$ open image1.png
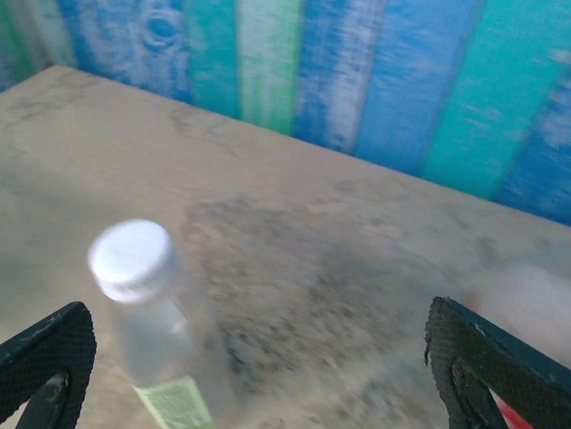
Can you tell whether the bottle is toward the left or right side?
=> left
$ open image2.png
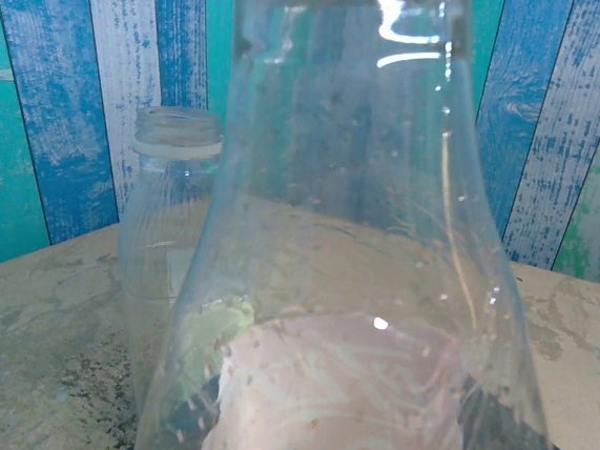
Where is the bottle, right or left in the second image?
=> left
